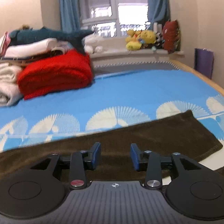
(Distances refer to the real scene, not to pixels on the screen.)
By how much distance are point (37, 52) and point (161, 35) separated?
50.49 inches

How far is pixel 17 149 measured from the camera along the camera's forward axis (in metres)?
0.424

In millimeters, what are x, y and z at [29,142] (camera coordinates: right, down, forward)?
(-374, 134, 480)

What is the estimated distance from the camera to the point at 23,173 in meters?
0.055

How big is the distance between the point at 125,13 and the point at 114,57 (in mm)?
1128

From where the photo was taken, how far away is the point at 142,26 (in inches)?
68.40

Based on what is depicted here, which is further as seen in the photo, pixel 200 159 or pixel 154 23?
pixel 154 23

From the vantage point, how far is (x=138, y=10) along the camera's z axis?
5.199 feet

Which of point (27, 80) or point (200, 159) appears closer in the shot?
point (200, 159)

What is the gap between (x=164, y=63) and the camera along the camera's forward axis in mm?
1232

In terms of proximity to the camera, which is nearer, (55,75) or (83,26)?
(55,75)

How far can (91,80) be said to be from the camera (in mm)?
910

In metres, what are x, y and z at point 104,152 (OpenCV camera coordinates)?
(-0.023, 0.128, 0.400)

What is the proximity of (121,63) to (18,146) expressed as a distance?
1.161 metres

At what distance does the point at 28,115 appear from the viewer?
26.50 inches

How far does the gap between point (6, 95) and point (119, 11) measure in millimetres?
1968

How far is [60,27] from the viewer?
1.476 m
